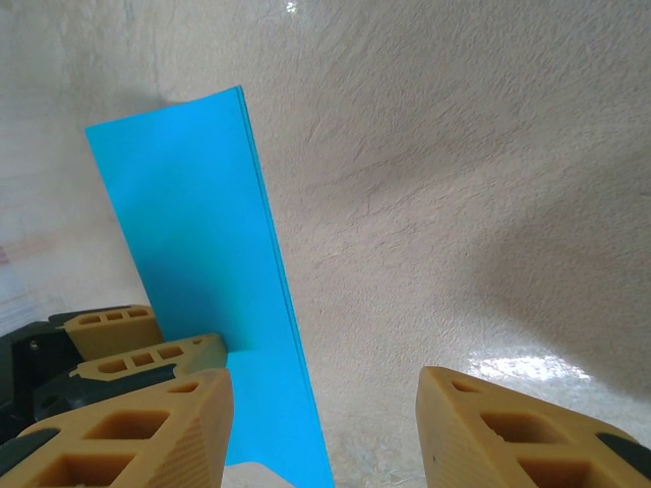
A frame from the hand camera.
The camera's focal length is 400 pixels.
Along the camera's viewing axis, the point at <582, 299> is 3 inches out.
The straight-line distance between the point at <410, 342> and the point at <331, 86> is 3 inches.
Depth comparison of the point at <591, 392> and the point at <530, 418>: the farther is the point at <591, 392>.
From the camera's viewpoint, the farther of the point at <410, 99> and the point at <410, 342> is the point at <410, 342>.
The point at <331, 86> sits 4 inches from the camera.
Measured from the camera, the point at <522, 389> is 4 inches away.
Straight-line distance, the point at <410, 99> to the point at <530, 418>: 3 inches.
